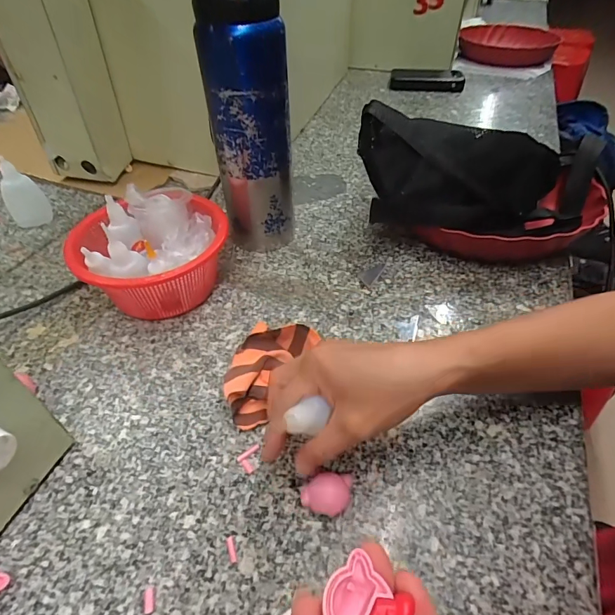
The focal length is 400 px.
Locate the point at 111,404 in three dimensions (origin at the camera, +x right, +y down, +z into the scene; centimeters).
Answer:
(-16.6, 8.2, 33.8)

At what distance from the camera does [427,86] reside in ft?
2.851

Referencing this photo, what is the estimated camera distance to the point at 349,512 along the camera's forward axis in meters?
0.276

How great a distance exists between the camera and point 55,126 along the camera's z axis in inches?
20.74

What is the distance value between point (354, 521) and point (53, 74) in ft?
1.873

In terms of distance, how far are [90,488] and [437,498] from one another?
0.248 metres

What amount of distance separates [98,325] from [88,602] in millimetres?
239

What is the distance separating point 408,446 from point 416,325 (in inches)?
5.02

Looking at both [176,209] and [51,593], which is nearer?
[51,593]

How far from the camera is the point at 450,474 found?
11.53 inches

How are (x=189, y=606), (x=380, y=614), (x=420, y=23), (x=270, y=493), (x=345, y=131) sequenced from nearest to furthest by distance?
(x=380, y=614) → (x=189, y=606) → (x=270, y=493) → (x=345, y=131) → (x=420, y=23)

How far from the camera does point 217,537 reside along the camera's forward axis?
266 millimetres

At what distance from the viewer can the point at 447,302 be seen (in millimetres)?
417

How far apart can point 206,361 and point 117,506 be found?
0.434 feet

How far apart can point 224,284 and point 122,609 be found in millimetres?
290

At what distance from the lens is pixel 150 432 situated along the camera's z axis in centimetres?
32.0

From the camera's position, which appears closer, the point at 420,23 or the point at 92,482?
the point at 92,482

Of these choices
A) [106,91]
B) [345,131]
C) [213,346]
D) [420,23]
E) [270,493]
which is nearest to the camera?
[270,493]

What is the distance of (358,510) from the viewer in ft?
0.909

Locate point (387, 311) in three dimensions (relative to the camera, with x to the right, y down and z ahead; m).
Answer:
(0.082, 0.004, 0.409)

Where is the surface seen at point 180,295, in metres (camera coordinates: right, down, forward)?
(-0.122, -0.012, 0.386)

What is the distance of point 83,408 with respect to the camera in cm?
33.6

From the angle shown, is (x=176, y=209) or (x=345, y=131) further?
(x=345, y=131)
